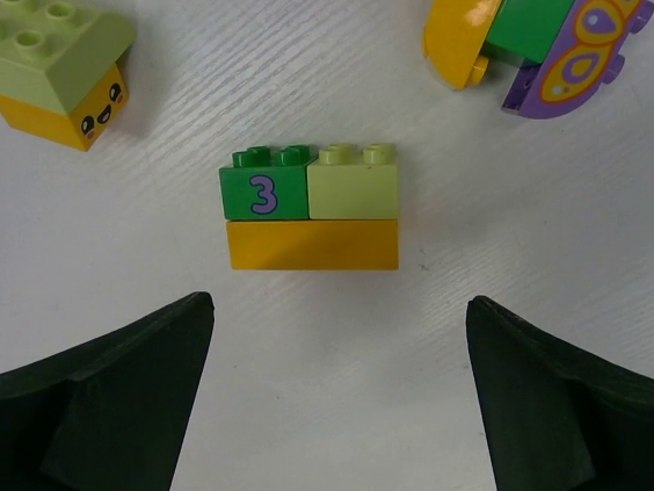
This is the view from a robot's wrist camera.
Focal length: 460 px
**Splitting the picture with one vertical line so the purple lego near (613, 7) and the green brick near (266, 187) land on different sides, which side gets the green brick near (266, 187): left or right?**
left

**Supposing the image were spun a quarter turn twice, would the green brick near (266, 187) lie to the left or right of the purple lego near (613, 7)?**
right

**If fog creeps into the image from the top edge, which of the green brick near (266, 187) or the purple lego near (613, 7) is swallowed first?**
the purple lego

